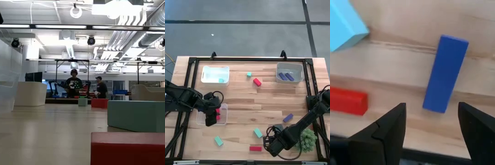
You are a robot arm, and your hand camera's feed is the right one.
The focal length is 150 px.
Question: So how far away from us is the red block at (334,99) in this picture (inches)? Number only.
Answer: 6.9

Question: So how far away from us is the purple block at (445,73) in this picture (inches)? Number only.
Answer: 5.8

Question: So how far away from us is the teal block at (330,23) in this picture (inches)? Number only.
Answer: 4.9

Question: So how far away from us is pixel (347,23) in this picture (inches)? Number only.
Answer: 4.9

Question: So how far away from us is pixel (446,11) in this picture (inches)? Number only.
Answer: 5.1

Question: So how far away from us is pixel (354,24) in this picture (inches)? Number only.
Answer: 5.2

